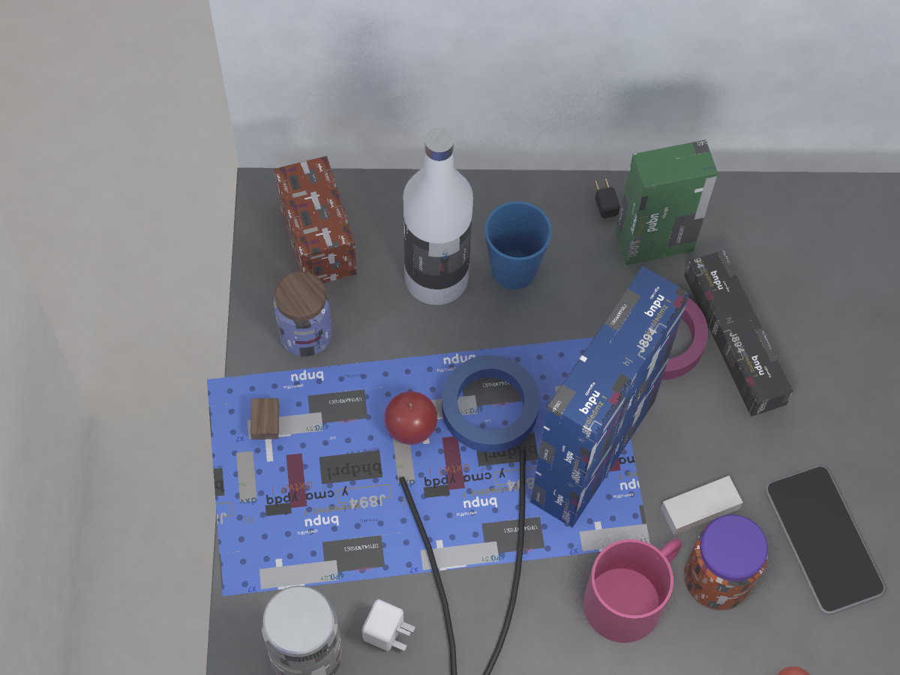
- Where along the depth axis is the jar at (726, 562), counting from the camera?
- Around 1.73 metres.
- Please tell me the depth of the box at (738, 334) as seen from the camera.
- Around 1.92 metres.
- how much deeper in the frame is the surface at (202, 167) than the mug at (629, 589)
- Around 1.18 metres.
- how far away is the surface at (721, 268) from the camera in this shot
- Around 1.96 metres.
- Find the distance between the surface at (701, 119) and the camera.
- Around 2.07 metres.
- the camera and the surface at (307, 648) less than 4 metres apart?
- Yes.
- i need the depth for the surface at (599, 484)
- Around 1.87 metres.
